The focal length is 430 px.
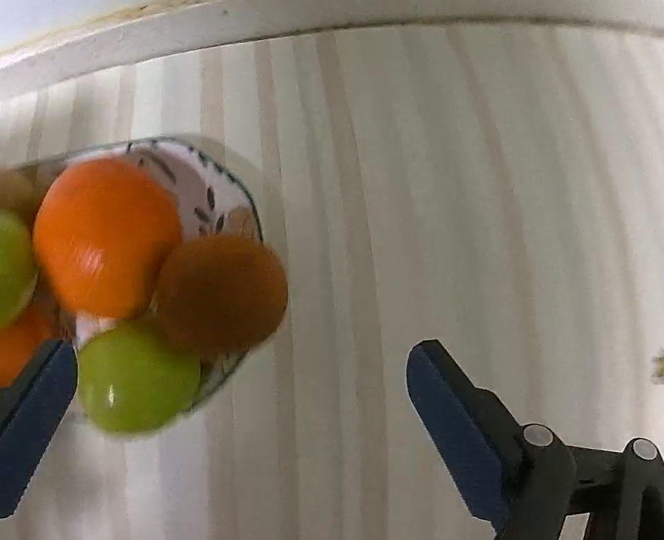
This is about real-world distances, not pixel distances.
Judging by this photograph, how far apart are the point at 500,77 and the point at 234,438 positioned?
28.2 cm

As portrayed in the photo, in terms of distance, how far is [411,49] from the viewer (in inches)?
10.50

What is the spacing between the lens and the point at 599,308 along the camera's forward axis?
0.23 meters

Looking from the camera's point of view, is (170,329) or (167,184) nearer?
(170,329)

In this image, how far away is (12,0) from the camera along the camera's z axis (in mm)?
182

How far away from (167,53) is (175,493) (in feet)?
0.95

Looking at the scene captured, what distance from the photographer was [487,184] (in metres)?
0.25

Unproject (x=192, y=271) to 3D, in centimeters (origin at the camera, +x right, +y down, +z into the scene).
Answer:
(-5.2, 0.1, 15.7)

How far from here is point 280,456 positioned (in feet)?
0.71

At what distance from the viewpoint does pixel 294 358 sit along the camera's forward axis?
22.8 cm

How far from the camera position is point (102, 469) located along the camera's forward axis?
21.2 cm

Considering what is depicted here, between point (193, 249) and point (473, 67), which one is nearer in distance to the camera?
point (193, 249)

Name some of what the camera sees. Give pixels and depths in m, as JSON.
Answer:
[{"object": "brown-orange fruit", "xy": [221, 293], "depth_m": 0.156}]

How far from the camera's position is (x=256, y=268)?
6.36 inches

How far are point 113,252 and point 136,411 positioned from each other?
6.8cm

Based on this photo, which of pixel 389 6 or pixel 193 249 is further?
pixel 389 6

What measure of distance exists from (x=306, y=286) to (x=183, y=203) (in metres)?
0.08

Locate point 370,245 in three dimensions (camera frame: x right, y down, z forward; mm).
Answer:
(22, -13, 241)
